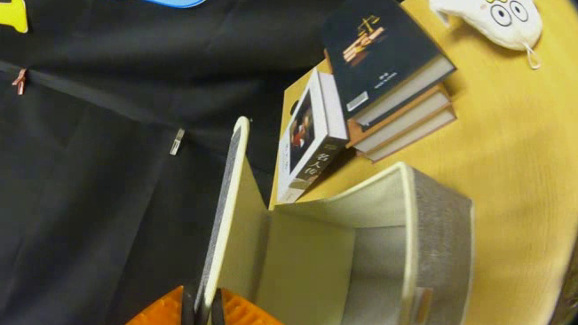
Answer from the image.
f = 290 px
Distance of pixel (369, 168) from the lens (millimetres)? 474mm
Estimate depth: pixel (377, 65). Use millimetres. 359mm
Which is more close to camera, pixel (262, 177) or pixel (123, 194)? pixel (123, 194)
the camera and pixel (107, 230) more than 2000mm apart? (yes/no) no
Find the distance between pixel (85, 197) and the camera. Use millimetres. 805mm
